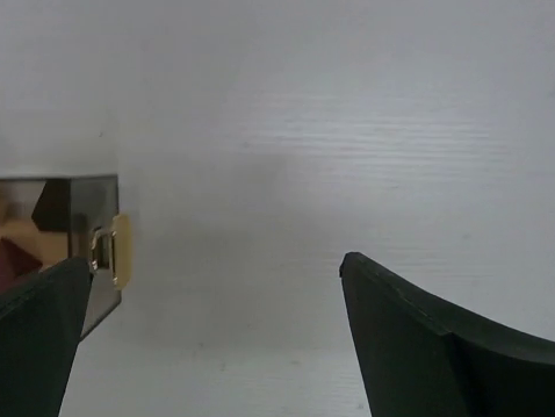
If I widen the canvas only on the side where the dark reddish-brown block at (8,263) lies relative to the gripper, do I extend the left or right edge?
Left

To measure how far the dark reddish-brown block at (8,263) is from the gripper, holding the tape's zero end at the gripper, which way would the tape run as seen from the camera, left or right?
Left

